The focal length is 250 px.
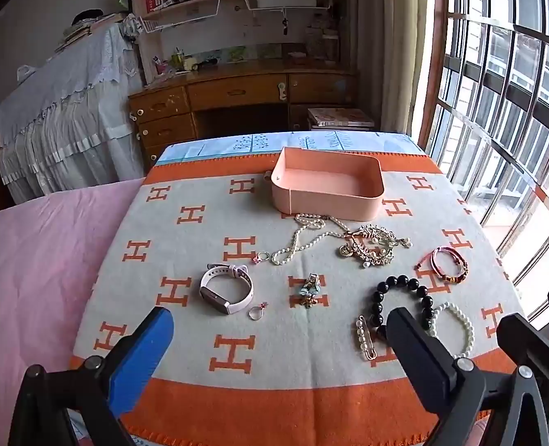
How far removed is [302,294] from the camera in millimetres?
274

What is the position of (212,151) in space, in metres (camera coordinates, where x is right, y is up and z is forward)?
(-0.146, 0.172, 0.568)

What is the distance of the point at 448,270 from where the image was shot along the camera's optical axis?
0.289 m

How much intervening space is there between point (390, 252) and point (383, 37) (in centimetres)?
89.5

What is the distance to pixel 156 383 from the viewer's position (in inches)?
8.38

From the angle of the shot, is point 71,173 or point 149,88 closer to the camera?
point 149,88

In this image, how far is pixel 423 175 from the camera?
1.481 feet

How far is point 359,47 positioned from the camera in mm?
953

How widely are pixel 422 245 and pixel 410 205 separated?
0.090 m

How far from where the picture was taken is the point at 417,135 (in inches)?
29.94

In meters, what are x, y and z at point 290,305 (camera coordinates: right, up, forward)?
(0.018, -0.095, 0.278)

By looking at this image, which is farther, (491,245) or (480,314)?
(491,245)

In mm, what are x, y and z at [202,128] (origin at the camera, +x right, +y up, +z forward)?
(-391, 522, 1269)

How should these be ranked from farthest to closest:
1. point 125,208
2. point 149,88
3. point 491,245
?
point 149,88, point 125,208, point 491,245

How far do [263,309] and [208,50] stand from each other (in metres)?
1.672

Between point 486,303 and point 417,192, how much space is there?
0.241 meters

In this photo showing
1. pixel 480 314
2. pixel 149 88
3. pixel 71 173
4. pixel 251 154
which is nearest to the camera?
pixel 480 314

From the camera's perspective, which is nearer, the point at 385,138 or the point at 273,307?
the point at 273,307

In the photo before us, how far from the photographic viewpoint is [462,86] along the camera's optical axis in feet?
1.972

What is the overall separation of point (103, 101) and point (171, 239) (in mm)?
1194

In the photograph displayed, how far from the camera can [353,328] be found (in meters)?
0.251

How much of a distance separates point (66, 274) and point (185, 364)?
51.5 centimetres

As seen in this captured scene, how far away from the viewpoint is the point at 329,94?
3.534 ft
